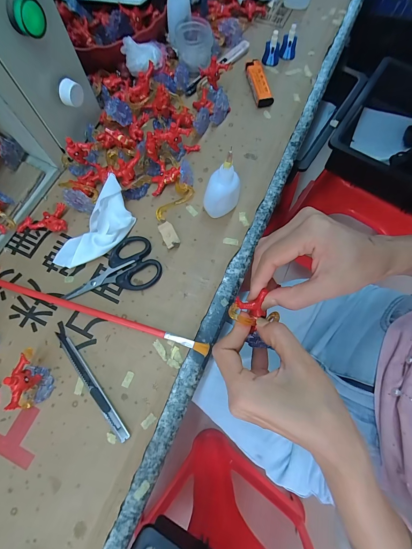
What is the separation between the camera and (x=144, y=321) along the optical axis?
0.990 feet

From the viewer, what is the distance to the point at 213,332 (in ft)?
1.000

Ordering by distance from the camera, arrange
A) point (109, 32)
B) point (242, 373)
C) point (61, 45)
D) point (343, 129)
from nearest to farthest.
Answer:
1. point (242, 373)
2. point (61, 45)
3. point (109, 32)
4. point (343, 129)

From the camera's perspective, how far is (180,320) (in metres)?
0.303

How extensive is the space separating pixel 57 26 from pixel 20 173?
0.543 feet

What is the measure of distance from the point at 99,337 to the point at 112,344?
0.053 feet

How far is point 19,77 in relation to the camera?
26.9 cm

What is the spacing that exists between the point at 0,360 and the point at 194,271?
0.760 feet

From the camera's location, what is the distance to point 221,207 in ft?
1.037

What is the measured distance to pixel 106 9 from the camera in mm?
402

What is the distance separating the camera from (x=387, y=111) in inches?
26.90

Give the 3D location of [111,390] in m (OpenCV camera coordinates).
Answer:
(-0.098, 0.120, 0.279)

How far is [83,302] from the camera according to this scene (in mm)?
309

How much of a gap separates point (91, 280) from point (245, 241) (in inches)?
7.47

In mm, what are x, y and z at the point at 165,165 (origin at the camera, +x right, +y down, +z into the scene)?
(-54, -144, 361)

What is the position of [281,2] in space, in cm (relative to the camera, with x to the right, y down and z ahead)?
(12.9, -46.1, 46.5)

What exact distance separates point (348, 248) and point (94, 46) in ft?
1.479

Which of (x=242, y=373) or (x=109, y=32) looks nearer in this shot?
(x=242, y=373)

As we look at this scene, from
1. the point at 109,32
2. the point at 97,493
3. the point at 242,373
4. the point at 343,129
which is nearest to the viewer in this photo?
the point at 242,373

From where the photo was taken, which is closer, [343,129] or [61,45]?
[61,45]

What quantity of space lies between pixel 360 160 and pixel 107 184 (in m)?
0.517

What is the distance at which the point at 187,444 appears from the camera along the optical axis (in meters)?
0.902

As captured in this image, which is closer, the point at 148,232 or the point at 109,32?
the point at 148,232
